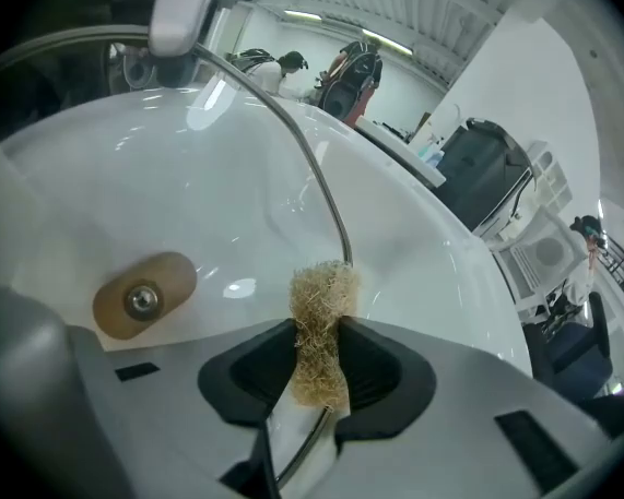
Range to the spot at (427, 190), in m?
Looks like 0.222 m.

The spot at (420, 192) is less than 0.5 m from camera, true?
yep

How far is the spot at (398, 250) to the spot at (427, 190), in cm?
Approximately 13.4 cm.

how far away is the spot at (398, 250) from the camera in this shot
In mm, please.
I'd say 185 mm.

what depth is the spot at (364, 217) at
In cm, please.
Roughly 18.8 cm from the viewpoint.

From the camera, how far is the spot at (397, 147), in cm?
About 56.7 cm.

